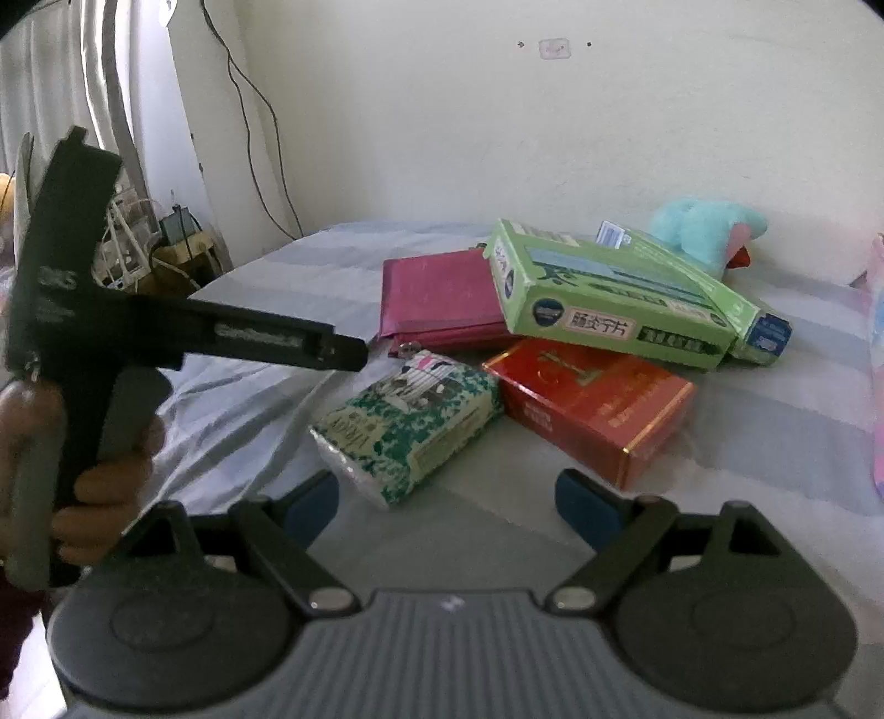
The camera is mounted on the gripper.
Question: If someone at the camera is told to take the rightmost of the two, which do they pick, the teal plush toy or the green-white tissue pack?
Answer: the teal plush toy

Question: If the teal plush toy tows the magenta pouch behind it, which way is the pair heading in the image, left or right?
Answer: right

